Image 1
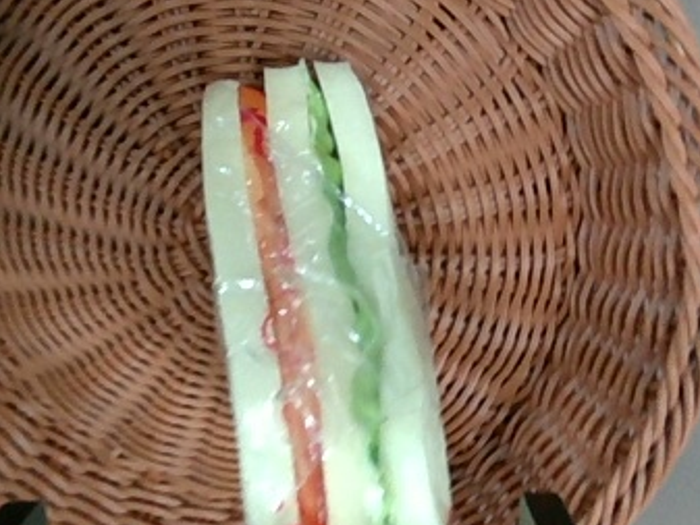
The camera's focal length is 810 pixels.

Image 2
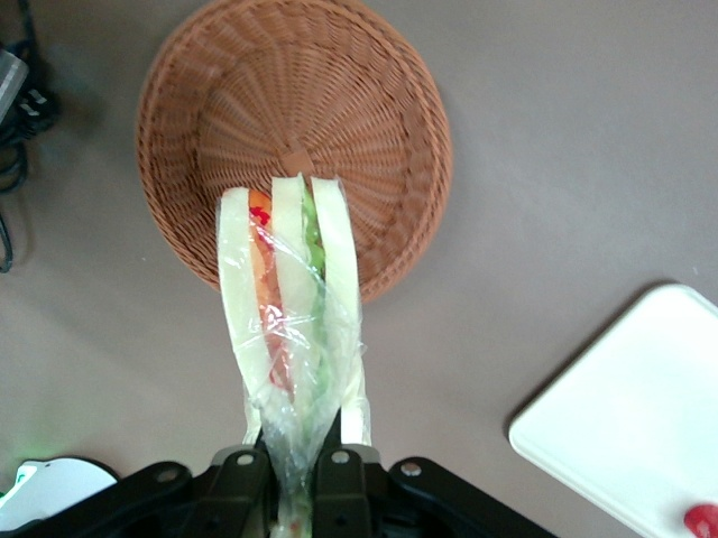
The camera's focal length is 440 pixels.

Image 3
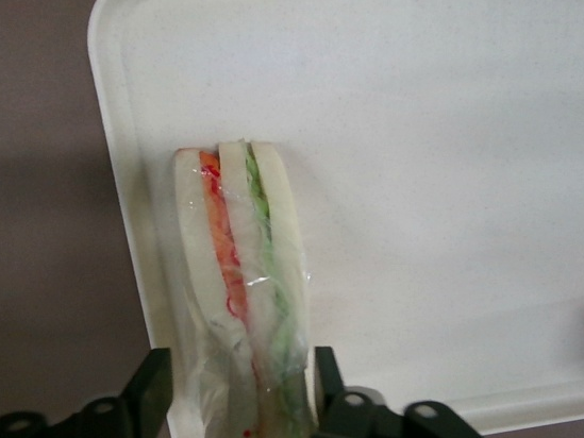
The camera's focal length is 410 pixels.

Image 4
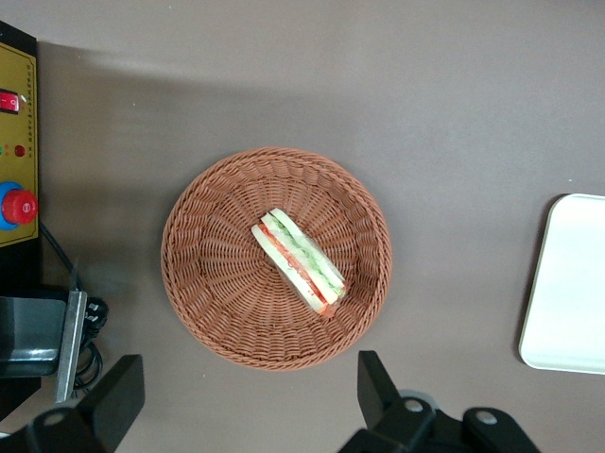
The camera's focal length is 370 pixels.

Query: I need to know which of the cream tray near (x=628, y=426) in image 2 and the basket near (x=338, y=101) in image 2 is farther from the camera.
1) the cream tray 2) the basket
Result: 1)
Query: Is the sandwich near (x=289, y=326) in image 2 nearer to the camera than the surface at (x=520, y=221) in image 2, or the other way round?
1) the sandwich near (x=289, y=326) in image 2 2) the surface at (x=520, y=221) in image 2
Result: 1)
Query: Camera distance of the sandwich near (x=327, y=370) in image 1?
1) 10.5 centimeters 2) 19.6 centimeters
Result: 2)
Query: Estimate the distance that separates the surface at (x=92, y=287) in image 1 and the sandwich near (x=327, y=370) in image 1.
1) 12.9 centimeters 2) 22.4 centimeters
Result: 1)
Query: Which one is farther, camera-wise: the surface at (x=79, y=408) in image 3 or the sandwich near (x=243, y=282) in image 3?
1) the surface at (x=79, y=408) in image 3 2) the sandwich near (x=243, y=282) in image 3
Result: 1)
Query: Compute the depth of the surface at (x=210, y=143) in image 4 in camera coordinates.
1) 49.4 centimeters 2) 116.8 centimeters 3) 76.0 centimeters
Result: 1)
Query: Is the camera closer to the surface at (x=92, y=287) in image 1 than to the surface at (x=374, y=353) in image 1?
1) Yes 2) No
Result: 2)
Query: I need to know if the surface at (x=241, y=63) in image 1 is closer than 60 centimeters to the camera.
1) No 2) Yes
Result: 2)
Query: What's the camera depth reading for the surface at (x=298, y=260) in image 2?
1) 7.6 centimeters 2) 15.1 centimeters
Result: 2)
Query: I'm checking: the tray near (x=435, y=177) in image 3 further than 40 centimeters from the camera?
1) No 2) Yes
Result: 1)
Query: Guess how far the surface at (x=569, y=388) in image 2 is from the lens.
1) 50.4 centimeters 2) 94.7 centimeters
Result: 1)
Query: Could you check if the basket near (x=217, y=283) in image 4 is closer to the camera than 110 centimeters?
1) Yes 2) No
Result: 1)
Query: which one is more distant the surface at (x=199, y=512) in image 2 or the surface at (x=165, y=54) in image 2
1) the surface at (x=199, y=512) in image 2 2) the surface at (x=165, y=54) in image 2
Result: 2)
